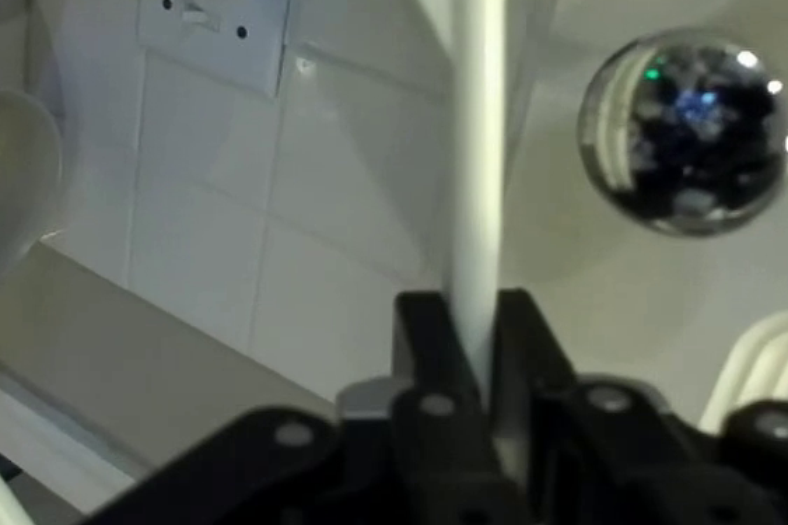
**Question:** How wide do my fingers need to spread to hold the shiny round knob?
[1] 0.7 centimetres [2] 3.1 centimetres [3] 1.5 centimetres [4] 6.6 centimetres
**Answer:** 2

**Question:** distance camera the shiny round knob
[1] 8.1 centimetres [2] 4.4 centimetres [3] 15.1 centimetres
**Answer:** 3

